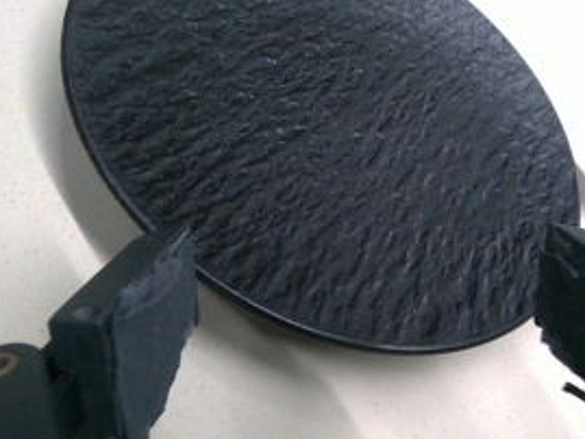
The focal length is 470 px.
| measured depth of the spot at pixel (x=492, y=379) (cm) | 16.6 |
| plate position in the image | (x=314, y=138) |
